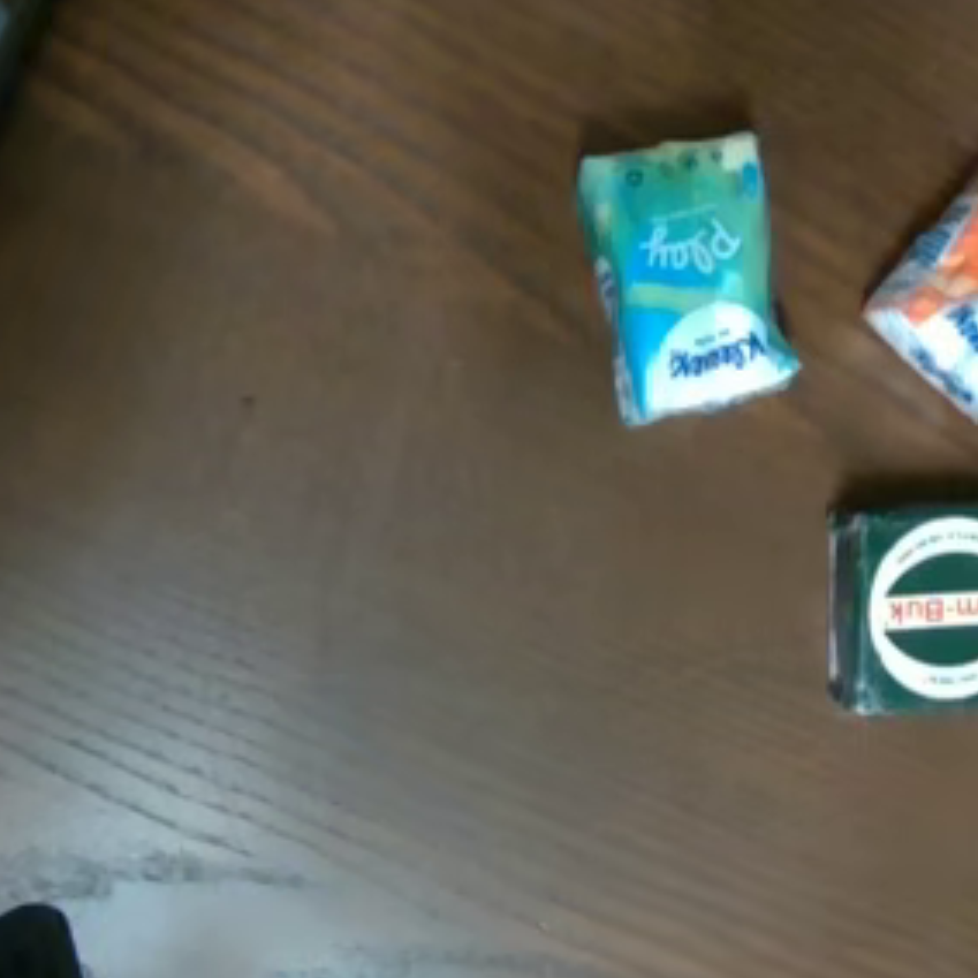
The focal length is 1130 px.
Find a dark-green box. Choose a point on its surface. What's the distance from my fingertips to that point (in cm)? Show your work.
Where the fingertips would meet: pixel (603, 976), depth ≈ 9.5 cm
Dark-green box: pixel (938, 571), depth ≈ 34.0 cm
Ahead = object depth - fingertip depth = 34.0 - 9.5 = 24.5 cm
Right of the fingertips ≈ 9.9 cm
Down from the fingertips ≈ -3.6 cm
Distance = √(ahead² + right² + down²) = √(24.5² + 9.9² + (-3.6)²) = 26.7 cm
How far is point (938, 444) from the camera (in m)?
0.365
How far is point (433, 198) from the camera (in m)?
0.331
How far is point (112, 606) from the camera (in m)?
0.322
